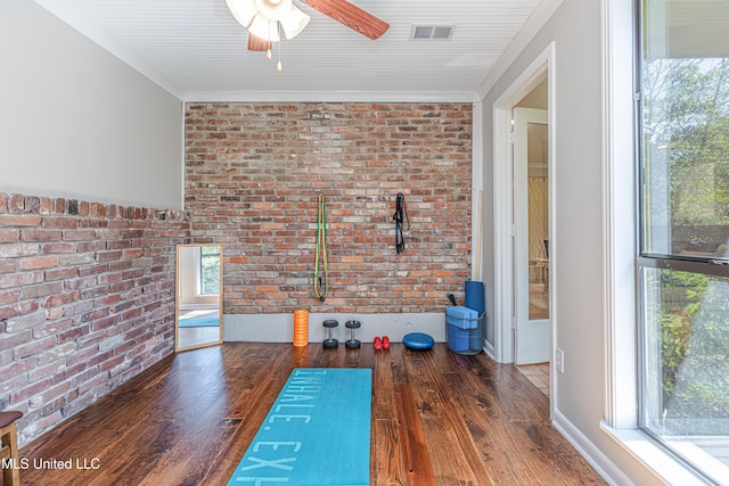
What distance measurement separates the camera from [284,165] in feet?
12.5

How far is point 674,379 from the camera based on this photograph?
1509 millimetres

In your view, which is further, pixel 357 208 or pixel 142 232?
pixel 357 208

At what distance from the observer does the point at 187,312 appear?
12.0 ft

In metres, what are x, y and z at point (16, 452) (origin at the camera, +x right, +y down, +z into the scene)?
(-1.57, 0.94, 1.59)

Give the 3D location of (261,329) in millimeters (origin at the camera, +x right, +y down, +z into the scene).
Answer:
(-1119, 940, 3830)

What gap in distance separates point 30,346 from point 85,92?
173 centimetres

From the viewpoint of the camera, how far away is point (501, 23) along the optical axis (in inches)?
100.0

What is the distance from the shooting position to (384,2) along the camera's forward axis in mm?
2301

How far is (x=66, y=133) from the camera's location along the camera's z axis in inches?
91.7

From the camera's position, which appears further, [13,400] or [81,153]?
[81,153]

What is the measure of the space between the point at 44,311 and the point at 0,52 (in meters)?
1.45

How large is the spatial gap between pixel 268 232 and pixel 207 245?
64 centimetres

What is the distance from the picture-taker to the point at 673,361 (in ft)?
4.94

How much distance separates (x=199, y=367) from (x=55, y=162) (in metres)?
1.92

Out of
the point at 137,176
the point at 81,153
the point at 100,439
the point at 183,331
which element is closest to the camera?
the point at 100,439

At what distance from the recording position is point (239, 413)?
2291 mm

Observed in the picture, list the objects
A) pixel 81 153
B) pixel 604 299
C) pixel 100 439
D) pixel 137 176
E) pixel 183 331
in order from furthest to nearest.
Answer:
pixel 183 331 → pixel 137 176 → pixel 81 153 → pixel 100 439 → pixel 604 299

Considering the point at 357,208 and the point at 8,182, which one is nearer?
the point at 8,182

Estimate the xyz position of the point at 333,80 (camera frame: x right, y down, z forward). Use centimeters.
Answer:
(-31, -160, 347)

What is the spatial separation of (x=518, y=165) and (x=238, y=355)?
3.19 metres

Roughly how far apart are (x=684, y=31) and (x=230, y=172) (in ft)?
12.0

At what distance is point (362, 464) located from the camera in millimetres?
1765
